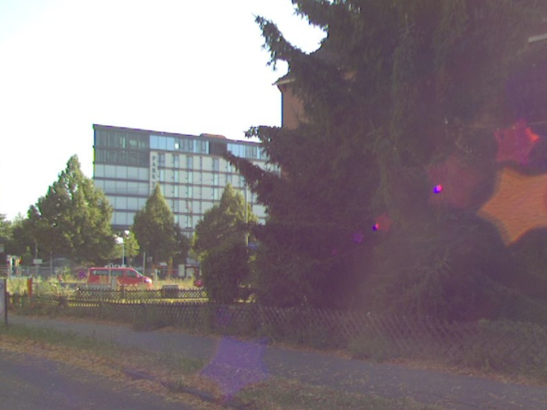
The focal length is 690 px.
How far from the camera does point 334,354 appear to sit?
11.8 m

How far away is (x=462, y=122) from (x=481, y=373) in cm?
911

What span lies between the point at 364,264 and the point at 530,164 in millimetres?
3956

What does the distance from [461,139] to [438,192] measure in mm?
5117

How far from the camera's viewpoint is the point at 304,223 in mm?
15579

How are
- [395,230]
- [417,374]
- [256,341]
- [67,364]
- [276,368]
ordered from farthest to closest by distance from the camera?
[395,230] → [256,341] → [67,364] → [276,368] → [417,374]

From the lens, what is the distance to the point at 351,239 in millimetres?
15011

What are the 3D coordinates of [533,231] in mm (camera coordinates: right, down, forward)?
(5400, 530, 14106)

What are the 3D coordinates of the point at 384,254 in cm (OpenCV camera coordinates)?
(238, 102, 1469)

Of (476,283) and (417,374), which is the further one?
(476,283)

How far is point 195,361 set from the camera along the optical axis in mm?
11335

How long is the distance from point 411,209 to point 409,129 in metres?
1.61

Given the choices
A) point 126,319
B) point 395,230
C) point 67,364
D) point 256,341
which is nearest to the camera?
point 67,364

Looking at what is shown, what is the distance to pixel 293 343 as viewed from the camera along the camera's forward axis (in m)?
13.0

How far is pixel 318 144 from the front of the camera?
1629cm

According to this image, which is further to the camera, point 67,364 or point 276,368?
point 67,364

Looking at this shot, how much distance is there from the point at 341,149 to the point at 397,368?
6.53 m

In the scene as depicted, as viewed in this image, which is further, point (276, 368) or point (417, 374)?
point (276, 368)

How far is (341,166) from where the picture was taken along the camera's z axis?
51.3 feet

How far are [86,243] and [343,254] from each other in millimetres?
68772

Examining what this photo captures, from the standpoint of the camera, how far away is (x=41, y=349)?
13331mm

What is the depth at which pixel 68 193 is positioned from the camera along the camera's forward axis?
80643 mm

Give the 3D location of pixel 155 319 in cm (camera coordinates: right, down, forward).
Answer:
(-287, 273, 1681)
